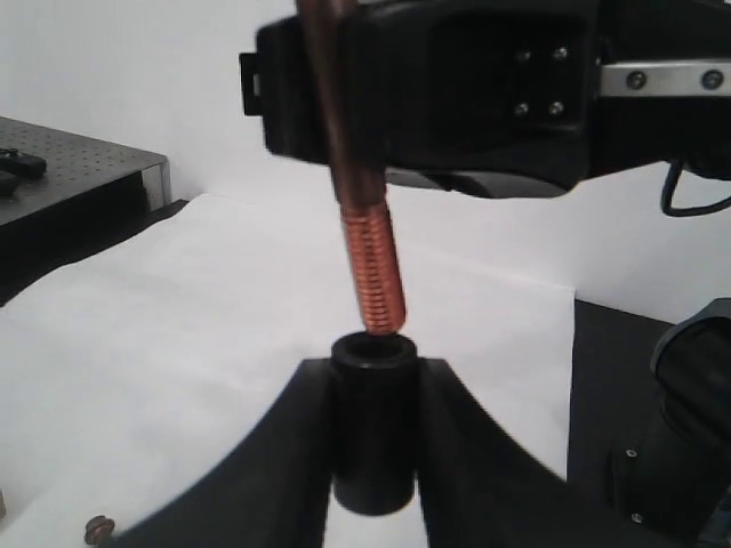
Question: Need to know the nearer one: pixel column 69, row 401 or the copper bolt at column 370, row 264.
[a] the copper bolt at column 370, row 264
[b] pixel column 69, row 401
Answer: a

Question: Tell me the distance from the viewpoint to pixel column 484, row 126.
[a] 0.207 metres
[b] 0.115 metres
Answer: b

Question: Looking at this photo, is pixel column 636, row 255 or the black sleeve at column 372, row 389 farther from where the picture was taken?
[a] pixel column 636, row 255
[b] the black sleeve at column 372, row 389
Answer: a

